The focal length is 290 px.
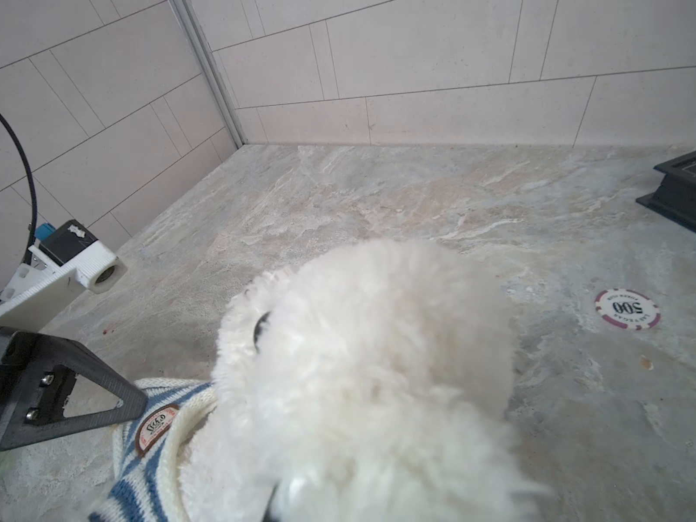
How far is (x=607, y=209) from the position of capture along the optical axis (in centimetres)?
37.4

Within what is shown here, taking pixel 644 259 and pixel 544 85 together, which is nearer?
pixel 644 259

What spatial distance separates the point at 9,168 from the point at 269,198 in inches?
17.79

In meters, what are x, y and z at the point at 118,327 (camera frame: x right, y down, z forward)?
(-0.348, 0.093, 0.394)

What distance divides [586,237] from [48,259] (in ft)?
1.629

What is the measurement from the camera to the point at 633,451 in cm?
21.8

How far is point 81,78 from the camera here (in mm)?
520

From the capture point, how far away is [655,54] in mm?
409

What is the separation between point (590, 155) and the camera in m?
0.445

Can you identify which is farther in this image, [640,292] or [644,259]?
[644,259]

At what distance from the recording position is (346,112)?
63.5 centimetres

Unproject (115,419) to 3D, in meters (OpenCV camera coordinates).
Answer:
(-0.165, 0.104, 0.180)

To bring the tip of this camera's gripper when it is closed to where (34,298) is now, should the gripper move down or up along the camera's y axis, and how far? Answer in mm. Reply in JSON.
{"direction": "up", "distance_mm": 33}

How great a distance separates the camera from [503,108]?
50.7cm

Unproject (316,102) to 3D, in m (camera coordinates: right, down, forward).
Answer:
(-0.077, -0.319, 0.652)

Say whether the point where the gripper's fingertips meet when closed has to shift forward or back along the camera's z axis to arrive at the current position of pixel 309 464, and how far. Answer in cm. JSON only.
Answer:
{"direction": "back", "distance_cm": 2.8}

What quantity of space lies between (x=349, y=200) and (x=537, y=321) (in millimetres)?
303

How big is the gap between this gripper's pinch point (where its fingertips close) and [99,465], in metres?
0.331

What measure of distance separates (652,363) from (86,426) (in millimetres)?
419

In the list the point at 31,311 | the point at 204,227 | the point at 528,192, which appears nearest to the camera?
the point at 31,311

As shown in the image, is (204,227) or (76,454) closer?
(76,454)

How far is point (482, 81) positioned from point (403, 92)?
0.126 meters

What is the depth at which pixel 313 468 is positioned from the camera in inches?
2.39

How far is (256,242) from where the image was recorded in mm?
468

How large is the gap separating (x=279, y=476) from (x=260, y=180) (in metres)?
0.611

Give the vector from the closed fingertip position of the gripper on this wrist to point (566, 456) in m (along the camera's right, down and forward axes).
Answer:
(0.165, 0.073, 0.131)

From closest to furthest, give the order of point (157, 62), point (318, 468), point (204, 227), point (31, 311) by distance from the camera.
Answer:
point (318, 468)
point (31, 311)
point (204, 227)
point (157, 62)
